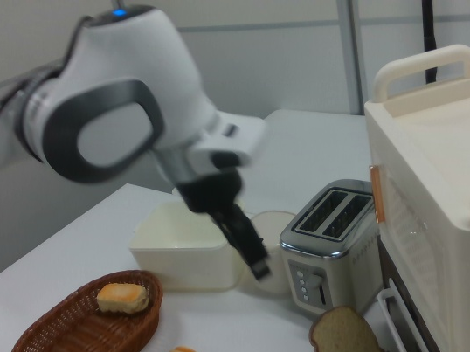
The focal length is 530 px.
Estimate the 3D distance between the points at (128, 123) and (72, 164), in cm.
6.4
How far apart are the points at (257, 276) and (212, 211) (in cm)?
10.8
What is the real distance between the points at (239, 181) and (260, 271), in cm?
11.5
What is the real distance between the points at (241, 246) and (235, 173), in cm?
8.5
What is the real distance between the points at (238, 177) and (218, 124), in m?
0.078
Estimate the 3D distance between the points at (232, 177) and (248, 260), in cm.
9.8
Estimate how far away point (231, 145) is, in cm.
54.4
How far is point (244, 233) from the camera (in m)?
0.600
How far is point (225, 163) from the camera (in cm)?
55.6
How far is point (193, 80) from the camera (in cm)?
53.9
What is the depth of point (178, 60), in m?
0.519
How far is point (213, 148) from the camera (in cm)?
54.6
